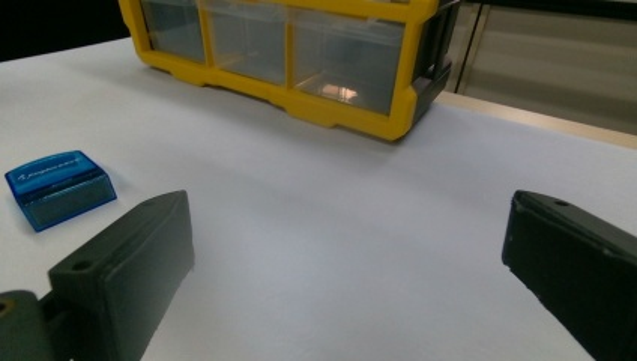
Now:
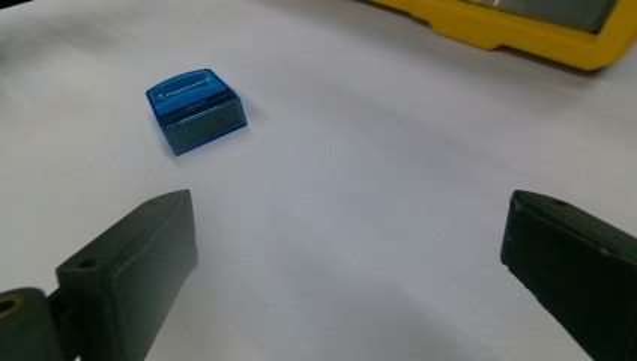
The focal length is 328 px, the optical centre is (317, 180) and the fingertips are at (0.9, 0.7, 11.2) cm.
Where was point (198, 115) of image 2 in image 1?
[62, 192]
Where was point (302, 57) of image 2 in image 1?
[175, 137]
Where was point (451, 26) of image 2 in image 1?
[300, 111]
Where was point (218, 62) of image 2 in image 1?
[89, 144]
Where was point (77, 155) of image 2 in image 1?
out of view
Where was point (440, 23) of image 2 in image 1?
[293, 108]
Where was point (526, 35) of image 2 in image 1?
[349, 117]
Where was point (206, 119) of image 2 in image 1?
[71, 195]
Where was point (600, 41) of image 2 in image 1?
[391, 120]
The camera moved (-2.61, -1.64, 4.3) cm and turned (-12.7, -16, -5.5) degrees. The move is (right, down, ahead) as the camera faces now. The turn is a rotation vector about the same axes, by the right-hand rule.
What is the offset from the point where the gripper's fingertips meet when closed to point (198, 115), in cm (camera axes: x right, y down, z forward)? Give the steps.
Same point in image 1: (62, 192)
Lens distortion: small, but the shift is too small to rely on once the turn is undone
Depth ≈ 19.7 cm
Right of the camera = (x − centre x) × depth / focal length = (198 − 317) × 19.7 / 328 = -7.1 cm
Down from the camera = (y − centre y) × depth / focal length = (115 − 180) × 19.7 / 328 = -3.9 cm
Offset = (right, down, depth) − fingertips = (-7.1, -3.9, 19.7) − (0.9, 0.7, 11.2) = (-8.0, -4.6, 8.5) cm
Is that point where the fingertips would close? no
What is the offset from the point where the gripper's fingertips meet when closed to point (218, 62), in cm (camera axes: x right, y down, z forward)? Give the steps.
Same point in image 1: (89, 144)
Lens distortion: small, but the shift is too small to rely on once the turn is undone
Depth ≈ 27.5 cm
Right of the camera = (x − centre x) × depth / focal length = (218 − 317) × 27.5 / 328 = -8.3 cm
Down from the camera = (y − centre y) × depth / focal length = (62 − 180) × 27.5 / 328 = -9.9 cm
Offset = (right, down, depth) − fingertips = (-8.3, -9.9, 27.5) − (0.9, 0.7, 11.2) = (-9.2, -10.6, 16.3) cm
Is that point where the fingertips would close? no
